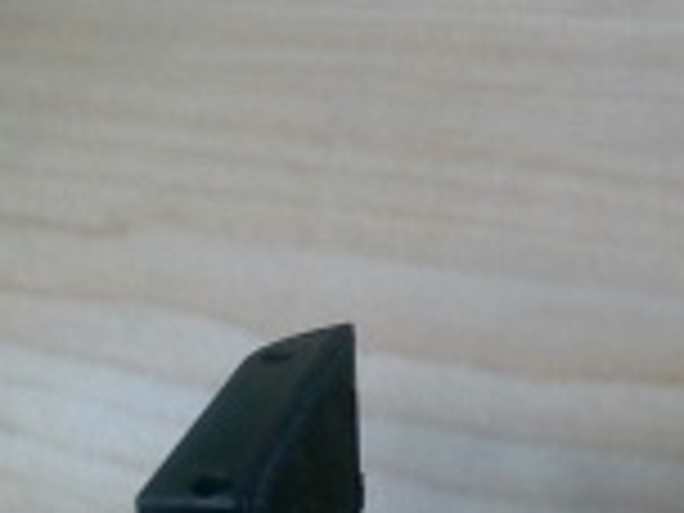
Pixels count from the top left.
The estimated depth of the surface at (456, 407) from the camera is 0.148 m.
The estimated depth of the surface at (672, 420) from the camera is 0.138 m.
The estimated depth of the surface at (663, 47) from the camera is 0.193 m.
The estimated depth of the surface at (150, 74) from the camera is 0.222 m.
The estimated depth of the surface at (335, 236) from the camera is 0.178 m.
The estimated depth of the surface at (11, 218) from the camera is 0.200 m.
